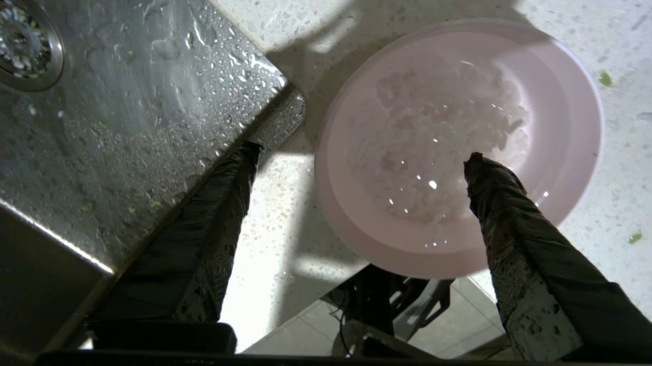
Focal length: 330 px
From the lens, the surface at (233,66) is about 0.169 m away.
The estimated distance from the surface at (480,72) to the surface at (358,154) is 0.073 m.
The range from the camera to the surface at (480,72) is 0.167 m.
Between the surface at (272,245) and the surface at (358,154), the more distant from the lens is the surface at (272,245).
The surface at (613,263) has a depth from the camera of 0.228 m.
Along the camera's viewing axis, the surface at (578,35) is 0.161 m out.
